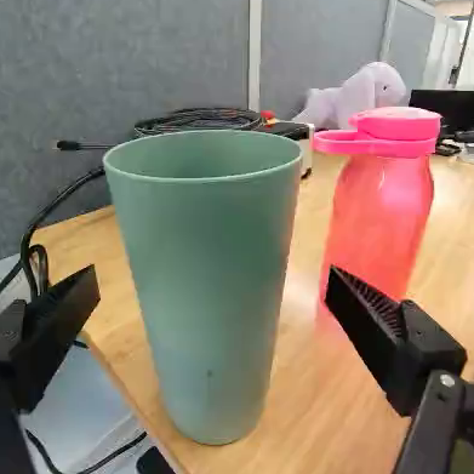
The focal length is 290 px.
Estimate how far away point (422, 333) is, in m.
0.11
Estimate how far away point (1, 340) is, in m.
0.11
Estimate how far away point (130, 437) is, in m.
0.64
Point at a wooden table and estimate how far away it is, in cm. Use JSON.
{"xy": [336, 424], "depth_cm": 17.0}
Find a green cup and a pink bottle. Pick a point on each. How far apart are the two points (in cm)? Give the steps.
Green cup: pixel (207, 269), depth ≈ 10.8 cm
Pink bottle: pixel (382, 203), depth ≈ 19.6 cm
Difference across the image ≈ 12.0 cm
Depth difference = 19.6 - 10.8 = 8.8 cm
Distance = √(difference across the image² + depth difference²) = √(12.0² + 8.8²) = 14.9 cm
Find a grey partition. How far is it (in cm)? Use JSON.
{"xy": [33, 62], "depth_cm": 38.4}
